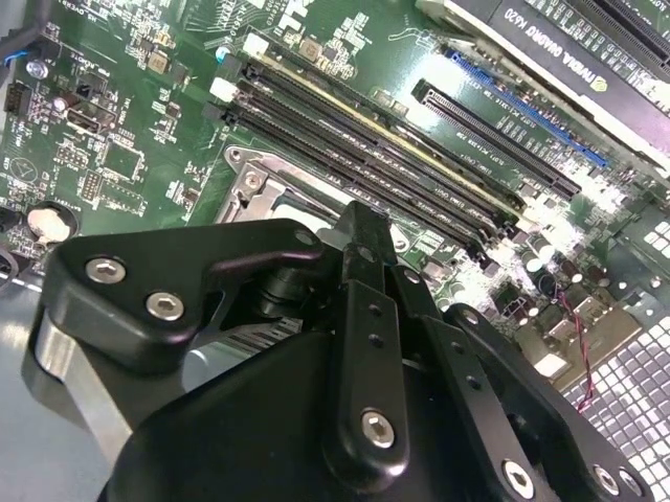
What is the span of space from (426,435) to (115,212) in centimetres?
19.3

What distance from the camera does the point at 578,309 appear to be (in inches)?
8.87

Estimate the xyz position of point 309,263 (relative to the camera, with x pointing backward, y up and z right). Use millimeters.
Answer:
(-111, -4, -6)

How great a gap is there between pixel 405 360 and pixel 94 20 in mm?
178

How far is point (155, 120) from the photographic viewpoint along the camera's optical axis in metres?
0.187

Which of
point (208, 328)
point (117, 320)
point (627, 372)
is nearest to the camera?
point (117, 320)

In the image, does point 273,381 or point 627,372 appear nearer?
point 273,381

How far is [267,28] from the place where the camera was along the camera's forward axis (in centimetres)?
16.8

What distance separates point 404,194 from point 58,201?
174mm

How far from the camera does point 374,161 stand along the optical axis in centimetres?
19.4

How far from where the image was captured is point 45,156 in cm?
19.5

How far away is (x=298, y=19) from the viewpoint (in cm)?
16.6

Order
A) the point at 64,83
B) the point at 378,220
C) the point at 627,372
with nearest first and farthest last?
the point at 378,220, the point at 64,83, the point at 627,372

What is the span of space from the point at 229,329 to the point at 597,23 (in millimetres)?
185

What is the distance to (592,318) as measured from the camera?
22.8 cm

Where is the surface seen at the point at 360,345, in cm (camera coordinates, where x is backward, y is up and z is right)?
(-8.2, -1.9, 0.5)

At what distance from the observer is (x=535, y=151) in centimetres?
19.5

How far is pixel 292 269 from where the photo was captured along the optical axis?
0.109 meters

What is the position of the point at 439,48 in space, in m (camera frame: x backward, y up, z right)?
(-0.172, 0.083, 0.044)

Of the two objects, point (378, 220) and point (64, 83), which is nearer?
point (378, 220)

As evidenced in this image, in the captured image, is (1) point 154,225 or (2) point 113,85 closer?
(2) point 113,85

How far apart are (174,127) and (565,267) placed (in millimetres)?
214

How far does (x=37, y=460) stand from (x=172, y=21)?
0.314 m
